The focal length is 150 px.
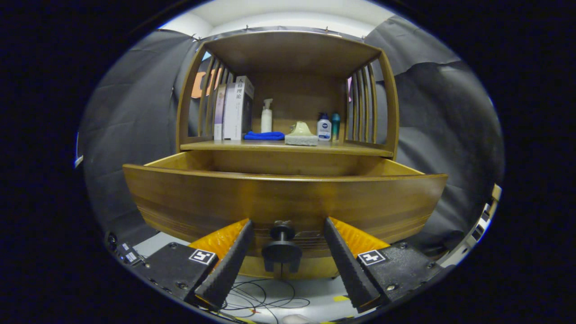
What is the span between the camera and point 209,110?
40.5cm

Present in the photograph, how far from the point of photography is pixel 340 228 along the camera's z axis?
4.68 inches

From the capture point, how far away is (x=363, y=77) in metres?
0.385

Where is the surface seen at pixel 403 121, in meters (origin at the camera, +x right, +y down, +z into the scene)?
(0.753, -0.329, 0.720)

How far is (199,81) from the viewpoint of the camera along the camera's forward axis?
81.5 centimetres

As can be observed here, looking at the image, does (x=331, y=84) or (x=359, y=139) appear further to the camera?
(x=331, y=84)

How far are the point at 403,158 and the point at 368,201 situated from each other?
849 millimetres

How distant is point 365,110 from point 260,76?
19.44 inches

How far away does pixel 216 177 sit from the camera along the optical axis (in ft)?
0.429

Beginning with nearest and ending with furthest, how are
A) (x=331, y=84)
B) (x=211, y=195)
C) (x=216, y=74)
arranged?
1. (x=211, y=195)
2. (x=216, y=74)
3. (x=331, y=84)

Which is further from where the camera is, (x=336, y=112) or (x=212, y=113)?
(x=336, y=112)

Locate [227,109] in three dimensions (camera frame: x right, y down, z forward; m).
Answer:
(-0.227, -0.218, 0.435)

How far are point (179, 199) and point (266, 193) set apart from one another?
0.120 metres

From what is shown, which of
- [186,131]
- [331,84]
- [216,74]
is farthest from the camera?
[331,84]

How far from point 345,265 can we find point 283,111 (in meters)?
0.641

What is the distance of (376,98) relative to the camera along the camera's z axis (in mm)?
351

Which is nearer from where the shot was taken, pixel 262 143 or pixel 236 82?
pixel 262 143

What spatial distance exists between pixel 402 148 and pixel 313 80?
720 millimetres

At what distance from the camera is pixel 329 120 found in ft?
2.028

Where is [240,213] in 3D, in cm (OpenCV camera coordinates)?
(-5.6, 6.2, 14.2)

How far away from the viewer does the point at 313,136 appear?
311mm

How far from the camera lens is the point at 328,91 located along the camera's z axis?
1.906ft

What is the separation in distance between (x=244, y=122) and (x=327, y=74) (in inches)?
17.78
